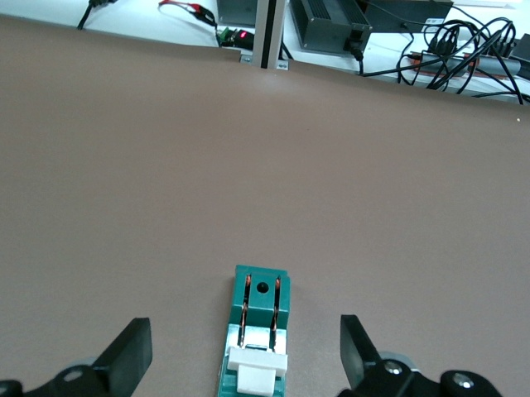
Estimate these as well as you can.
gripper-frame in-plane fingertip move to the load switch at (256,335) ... right by 0.2 centimeters, then down by 3.4 centimeters
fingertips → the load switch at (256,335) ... 6.3 centimeters
